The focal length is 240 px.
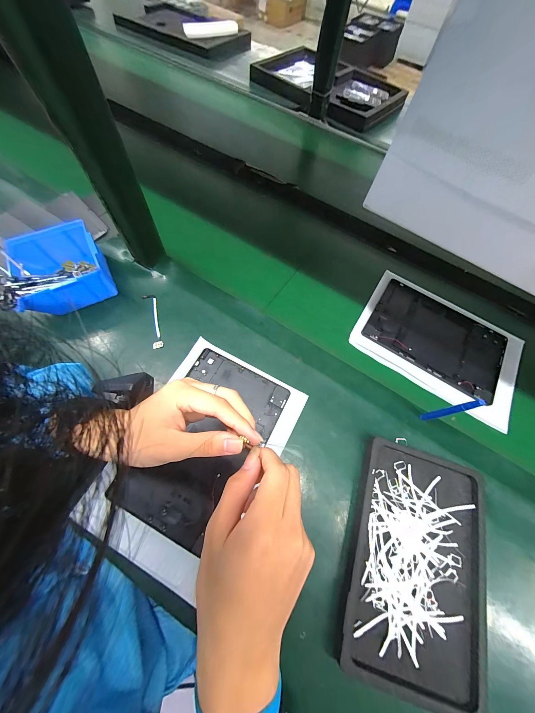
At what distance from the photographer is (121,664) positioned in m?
0.243

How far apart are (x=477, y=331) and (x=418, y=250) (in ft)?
0.668

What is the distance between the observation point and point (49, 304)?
1.264ft

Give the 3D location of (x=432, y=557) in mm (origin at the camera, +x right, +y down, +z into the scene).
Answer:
(201, 245, 298)

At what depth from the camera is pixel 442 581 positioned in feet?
0.954

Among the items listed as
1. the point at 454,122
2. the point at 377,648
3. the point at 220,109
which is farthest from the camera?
the point at 220,109

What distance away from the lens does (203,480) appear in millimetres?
324

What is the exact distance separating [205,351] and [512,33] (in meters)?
0.517

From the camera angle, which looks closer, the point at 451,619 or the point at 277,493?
the point at 277,493

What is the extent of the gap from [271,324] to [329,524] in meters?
0.301

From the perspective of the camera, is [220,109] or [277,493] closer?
[277,493]

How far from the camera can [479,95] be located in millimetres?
297

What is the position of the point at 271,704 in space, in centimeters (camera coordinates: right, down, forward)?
(0.2, 23.5, 16.5)

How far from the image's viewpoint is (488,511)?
1.078ft

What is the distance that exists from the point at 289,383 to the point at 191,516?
0.721ft

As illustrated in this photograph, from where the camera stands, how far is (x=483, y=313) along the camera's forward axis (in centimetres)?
47.9

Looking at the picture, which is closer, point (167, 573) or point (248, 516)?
point (248, 516)

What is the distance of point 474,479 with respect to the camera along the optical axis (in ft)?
1.101

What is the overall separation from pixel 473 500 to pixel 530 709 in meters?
0.199

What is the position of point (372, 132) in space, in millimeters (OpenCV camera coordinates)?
(298, -639, 687)

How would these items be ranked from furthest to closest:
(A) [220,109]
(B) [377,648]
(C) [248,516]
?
1. (A) [220,109]
2. (B) [377,648]
3. (C) [248,516]

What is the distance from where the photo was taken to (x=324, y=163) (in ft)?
2.122

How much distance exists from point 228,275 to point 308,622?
50.7 centimetres
